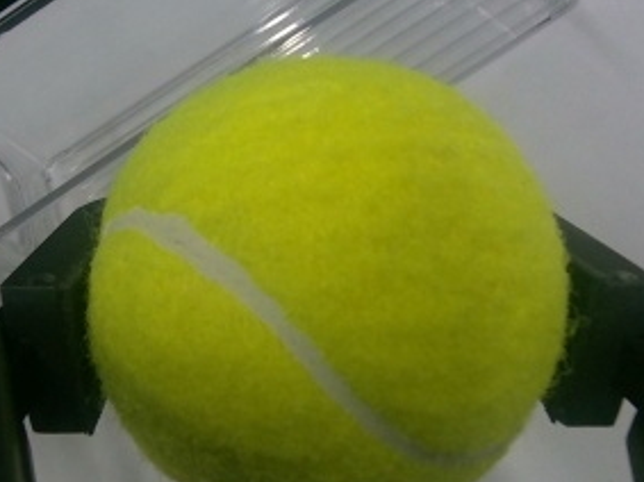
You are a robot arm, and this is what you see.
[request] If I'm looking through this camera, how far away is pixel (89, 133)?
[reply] 249 millimeters
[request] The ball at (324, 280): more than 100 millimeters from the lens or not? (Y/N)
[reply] N
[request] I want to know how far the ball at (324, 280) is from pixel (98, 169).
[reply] 120 millimeters
